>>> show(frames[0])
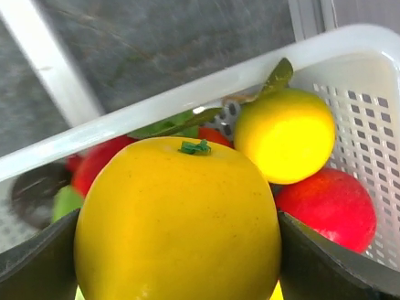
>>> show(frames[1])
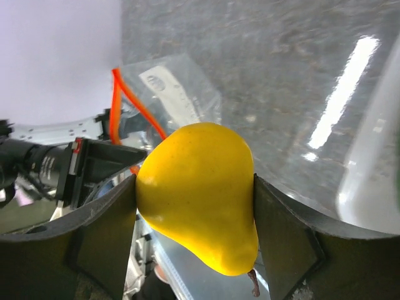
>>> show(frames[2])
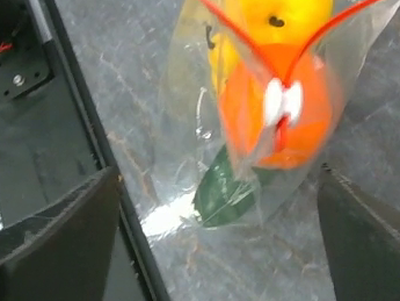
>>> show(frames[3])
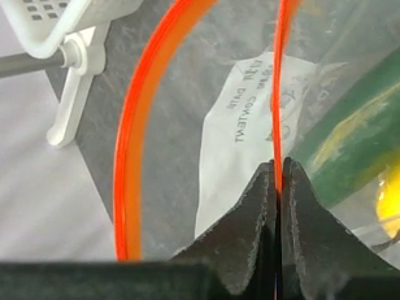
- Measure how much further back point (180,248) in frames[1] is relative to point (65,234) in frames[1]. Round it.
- 68 cm
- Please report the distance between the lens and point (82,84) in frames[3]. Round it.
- 69 cm
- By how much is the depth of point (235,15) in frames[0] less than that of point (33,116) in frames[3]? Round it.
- 48 cm
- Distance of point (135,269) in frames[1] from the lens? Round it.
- 108 cm
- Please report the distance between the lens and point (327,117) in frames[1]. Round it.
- 30 cm
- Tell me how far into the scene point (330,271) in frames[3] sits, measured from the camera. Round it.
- 8 cm
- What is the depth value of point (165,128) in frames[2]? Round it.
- 45 cm
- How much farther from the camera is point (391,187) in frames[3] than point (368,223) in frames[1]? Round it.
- 4 cm
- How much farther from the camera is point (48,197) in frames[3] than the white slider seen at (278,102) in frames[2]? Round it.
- 62 cm
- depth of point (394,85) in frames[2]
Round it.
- 39 cm
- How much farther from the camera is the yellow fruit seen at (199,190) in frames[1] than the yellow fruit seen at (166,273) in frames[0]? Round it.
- 3 cm
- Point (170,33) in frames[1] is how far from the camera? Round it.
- 55 cm
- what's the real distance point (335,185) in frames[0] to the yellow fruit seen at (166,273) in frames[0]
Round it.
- 20 cm
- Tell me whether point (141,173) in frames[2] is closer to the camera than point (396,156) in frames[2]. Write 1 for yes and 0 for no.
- 0
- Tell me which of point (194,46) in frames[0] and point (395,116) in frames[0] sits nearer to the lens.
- Point (395,116) in frames[0]
